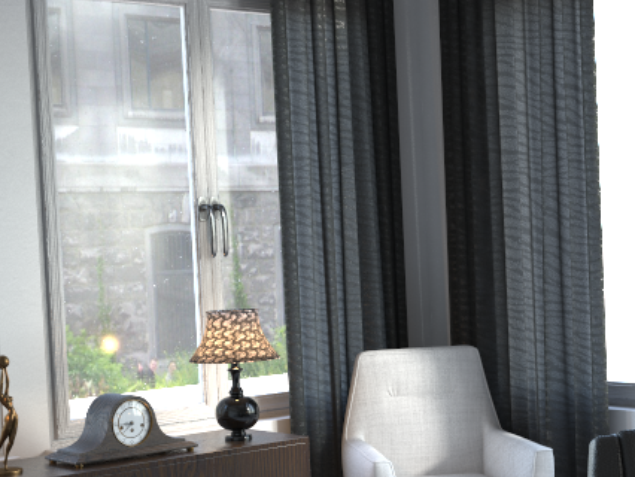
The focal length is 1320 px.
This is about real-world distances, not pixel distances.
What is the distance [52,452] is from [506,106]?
1.93m

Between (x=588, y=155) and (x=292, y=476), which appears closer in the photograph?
(x=292, y=476)

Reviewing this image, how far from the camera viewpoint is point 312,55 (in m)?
4.58

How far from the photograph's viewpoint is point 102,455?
11.9 ft

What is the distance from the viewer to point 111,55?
13.8 ft

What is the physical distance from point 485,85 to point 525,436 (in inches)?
48.7

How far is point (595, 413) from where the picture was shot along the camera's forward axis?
4310 millimetres

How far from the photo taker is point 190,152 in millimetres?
4385

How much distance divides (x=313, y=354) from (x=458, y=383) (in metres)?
0.51

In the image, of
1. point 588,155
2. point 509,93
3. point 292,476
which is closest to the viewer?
point 292,476

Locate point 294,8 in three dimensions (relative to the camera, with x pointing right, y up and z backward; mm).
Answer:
(-79, 774, -4499)

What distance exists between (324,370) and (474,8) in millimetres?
1374

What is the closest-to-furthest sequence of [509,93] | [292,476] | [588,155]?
[292,476]
[588,155]
[509,93]

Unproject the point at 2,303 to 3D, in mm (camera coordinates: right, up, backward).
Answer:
(-944, -194, -3918)

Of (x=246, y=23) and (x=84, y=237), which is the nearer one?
(x=84, y=237)

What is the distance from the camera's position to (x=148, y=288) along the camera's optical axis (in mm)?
4271

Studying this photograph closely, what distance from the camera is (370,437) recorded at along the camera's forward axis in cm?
450

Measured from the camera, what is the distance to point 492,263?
4701 mm

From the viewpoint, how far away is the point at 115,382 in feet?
13.7

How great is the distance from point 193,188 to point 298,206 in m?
0.38

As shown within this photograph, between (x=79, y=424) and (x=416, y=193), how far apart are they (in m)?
1.65

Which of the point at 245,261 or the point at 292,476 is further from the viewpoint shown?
the point at 245,261

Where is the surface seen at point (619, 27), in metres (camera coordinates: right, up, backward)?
(0.99, 0.69, -4.42)
